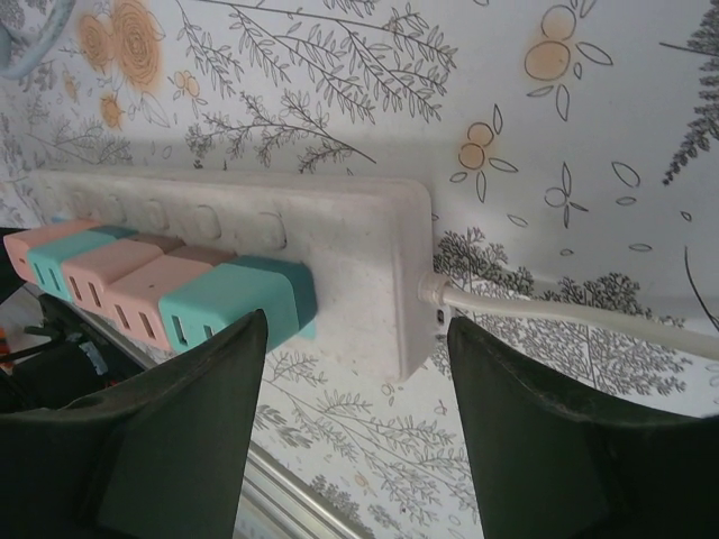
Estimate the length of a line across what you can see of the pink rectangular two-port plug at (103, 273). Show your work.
True size ≈ 4.8 cm
Endpoints: (75, 303), (142, 234)
Size in the image = sqrt((142 - 75)^2 + (303 - 234)^2) = 96 px
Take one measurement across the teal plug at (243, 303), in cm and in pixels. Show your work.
True size ≈ 5.9 cm
Endpoints: (158, 303), (316, 303)
Size in the image = 316 - 158 = 158 px
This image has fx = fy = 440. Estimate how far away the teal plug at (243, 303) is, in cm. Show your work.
Depth = focal length * true size / size in the image = 440 * 5.9 / 158 = 16.4 cm
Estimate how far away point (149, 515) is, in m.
0.072
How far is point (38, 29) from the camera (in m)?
0.286
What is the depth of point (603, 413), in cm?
6.7
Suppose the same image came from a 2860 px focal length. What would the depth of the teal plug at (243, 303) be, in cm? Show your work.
Depth = focal length * true size / size in the image = 2860 * 5.9 / 158 = 106.8 cm
